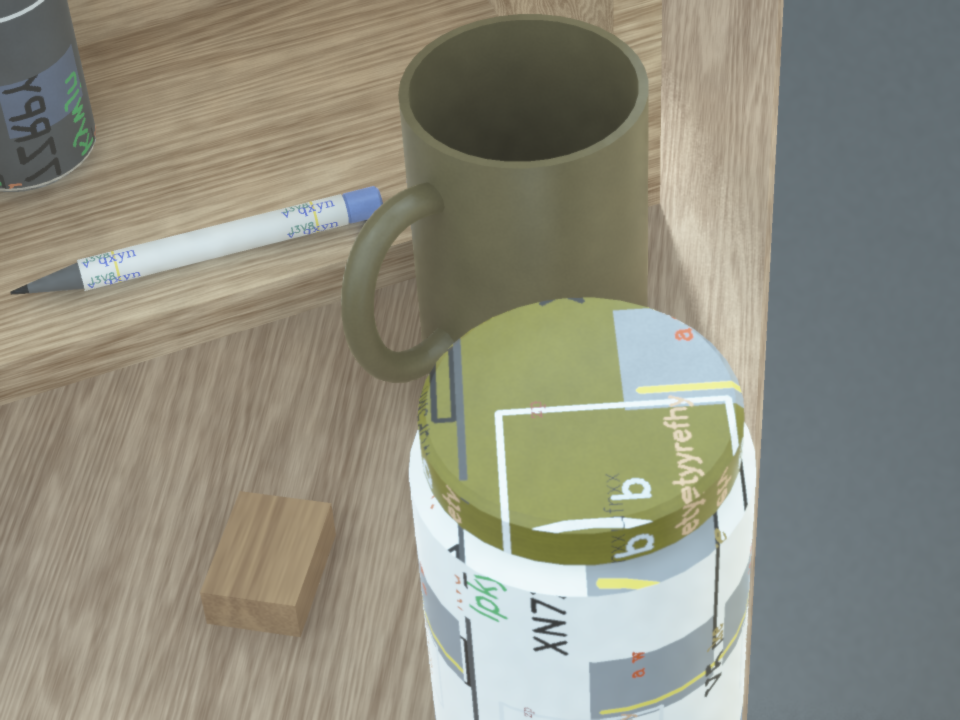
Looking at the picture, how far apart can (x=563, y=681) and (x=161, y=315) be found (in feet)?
0.834

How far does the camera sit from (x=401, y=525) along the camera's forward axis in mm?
667

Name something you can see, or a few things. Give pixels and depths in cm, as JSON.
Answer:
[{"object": "jar", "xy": [584, 518], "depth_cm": 48.0}, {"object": "block", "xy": [268, 564], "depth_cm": 63.9}]

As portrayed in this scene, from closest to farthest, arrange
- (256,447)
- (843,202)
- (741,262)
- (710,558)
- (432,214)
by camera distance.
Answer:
(710,558)
(432,214)
(256,447)
(741,262)
(843,202)

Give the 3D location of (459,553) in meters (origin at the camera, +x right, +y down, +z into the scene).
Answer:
(-0.005, 0.045, 0.499)

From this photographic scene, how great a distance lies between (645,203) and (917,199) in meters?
1.181

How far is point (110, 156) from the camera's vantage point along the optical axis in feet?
2.543

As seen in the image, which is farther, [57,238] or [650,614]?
[57,238]

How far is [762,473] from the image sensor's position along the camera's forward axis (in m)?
1.593

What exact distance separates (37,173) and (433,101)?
0.533 ft

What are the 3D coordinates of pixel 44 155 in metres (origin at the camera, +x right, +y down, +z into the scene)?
(-0.151, -0.071, 0.751)

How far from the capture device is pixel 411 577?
0.652 meters

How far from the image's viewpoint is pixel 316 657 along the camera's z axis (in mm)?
632

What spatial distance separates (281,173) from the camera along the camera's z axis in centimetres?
76.3

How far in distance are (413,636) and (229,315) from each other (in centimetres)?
14.6

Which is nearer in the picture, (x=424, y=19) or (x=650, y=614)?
(x=650, y=614)

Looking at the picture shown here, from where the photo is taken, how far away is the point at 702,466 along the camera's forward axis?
489mm

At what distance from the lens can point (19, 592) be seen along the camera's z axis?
0.656 metres
